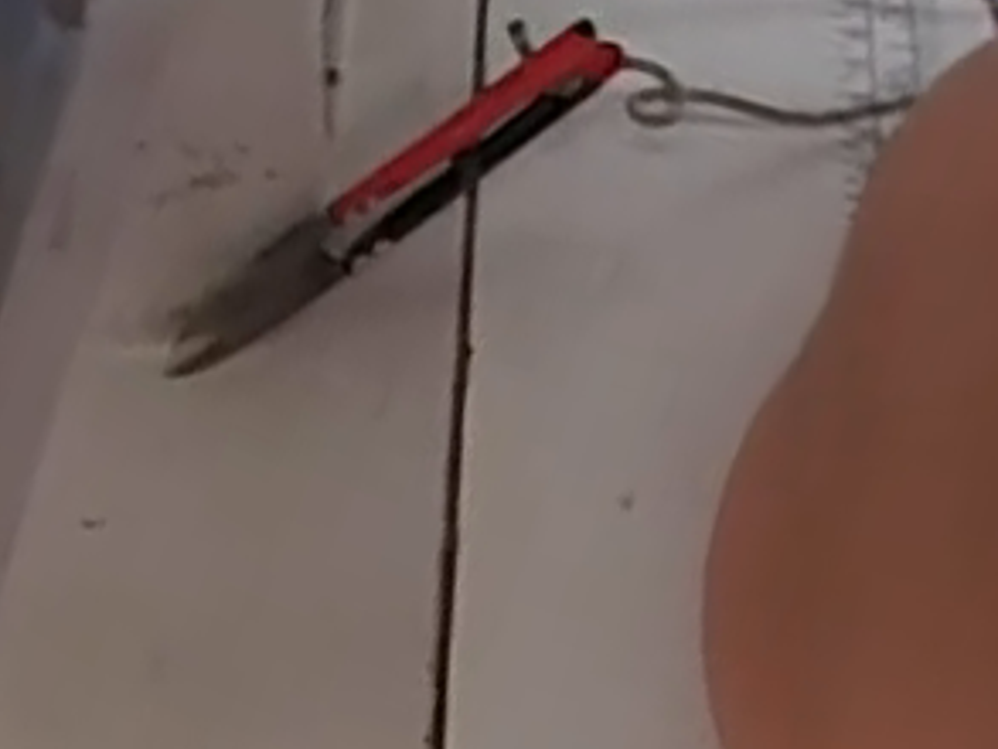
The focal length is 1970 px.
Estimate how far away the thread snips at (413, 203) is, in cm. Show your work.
Endpoints: (164, 370), (605, 40)
Real span ≈ 10.7 cm
Span in pixels = sqrt((605 - 164)^2 + (370 - 40)^2) = 551 px
Distance from the camera = focal length * real span / span in pixels = 1970 * 10.7 / 551 = 38.3 cm
